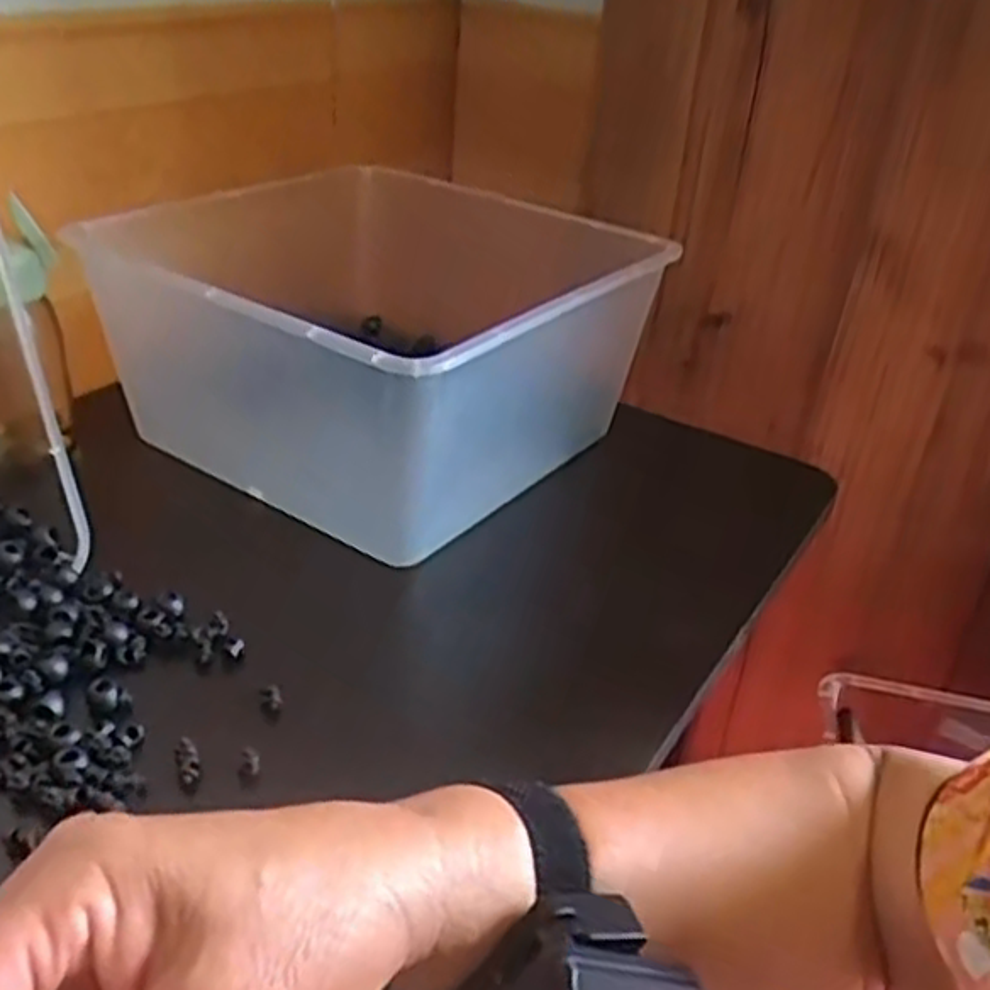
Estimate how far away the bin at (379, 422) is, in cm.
68.0
